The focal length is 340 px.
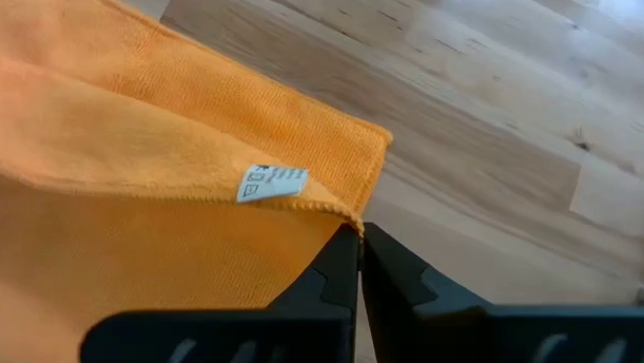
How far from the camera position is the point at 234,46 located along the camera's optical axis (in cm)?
20.4

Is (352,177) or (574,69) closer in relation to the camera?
(352,177)

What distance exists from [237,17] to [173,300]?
0.166 metres

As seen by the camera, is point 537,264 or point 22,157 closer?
point 22,157

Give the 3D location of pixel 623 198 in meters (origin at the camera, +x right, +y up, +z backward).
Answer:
(0.213, -0.012, -0.235)

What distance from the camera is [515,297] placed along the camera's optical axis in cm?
21.4

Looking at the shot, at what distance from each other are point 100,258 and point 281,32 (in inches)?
6.38

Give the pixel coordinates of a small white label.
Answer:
(272,183)

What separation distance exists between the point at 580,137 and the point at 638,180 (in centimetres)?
5.4

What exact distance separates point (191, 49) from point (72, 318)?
15.5 centimetres

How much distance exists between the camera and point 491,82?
0.753ft

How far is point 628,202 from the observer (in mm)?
236

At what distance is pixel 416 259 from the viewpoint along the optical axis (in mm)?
78

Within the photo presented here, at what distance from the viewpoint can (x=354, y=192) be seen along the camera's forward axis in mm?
201

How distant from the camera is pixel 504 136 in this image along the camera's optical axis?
0.742 feet

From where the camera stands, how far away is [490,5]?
0.237 metres

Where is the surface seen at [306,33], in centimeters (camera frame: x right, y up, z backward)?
(-1.0, 9.3, -21.2)

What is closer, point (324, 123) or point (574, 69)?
point (324, 123)
